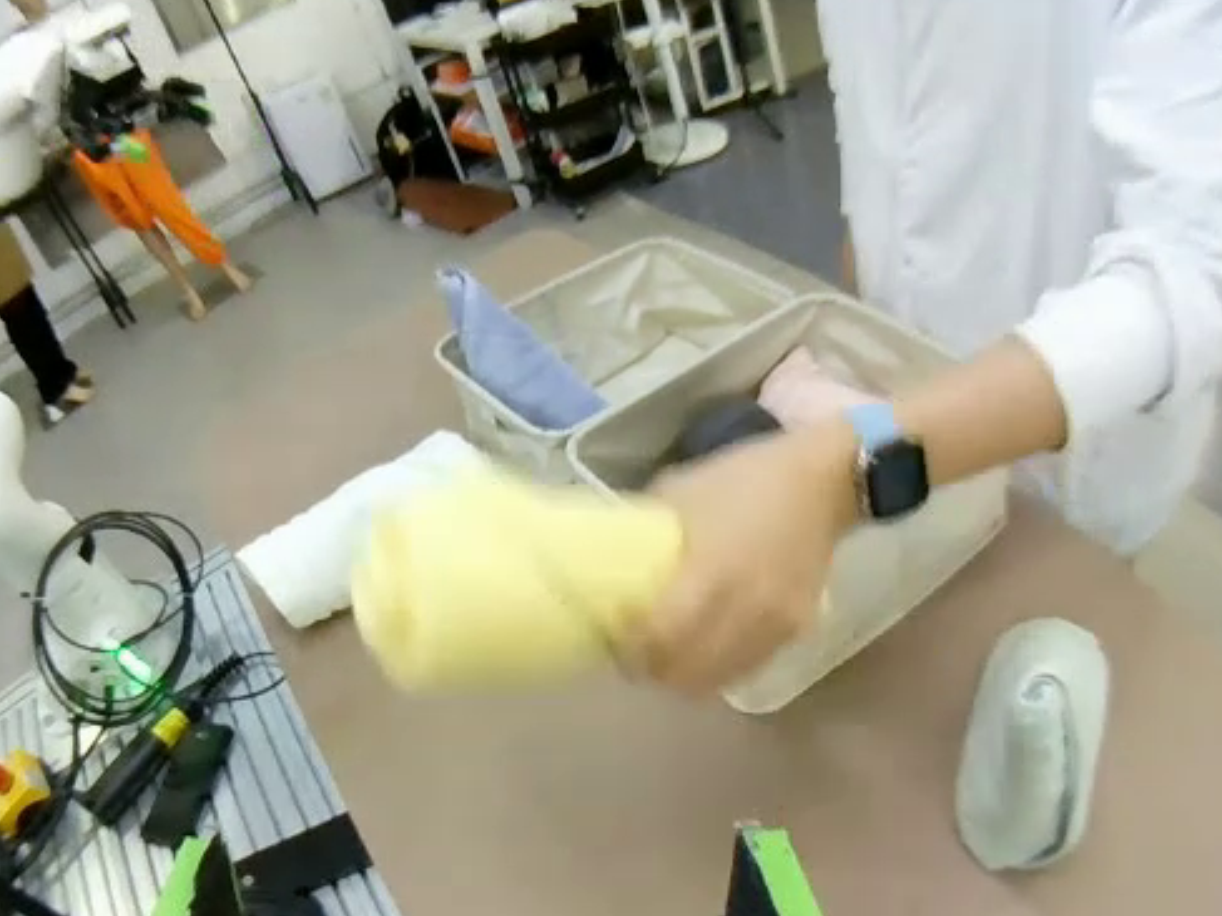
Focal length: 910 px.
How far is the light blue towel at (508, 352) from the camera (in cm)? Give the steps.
Actual size ~ 6.5 cm
Edges: (481, 382), (530, 329)
Size in pixels = sqrt((530 - 481)**2 + (382 - 329)**2) = 72 px
Depth = focal length * actual size / size in pixels = 910 * 6.5 / 72 = 82.2 cm
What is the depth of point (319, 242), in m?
3.786
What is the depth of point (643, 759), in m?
0.642
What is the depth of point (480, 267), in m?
1.209
